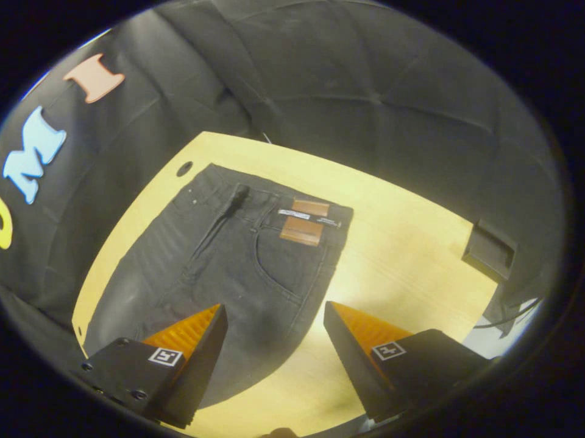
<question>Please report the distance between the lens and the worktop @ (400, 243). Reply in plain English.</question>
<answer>Depth: 0.210 m.</answer>
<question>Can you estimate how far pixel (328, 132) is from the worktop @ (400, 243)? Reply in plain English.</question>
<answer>About 0.501 m, straight-line.</answer>
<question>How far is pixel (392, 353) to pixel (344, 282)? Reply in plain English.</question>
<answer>About 0.146 m apart.</answer>
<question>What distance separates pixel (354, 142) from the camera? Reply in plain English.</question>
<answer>Roughly 0.544 m from the viewpoint.</answer>
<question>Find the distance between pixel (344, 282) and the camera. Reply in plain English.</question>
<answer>Looks like 0.206 m.</answer>
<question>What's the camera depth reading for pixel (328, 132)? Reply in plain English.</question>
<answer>About 0.580 m from the camera.</answer>
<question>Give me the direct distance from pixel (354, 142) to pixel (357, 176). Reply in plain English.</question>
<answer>~0.336 m</answer>
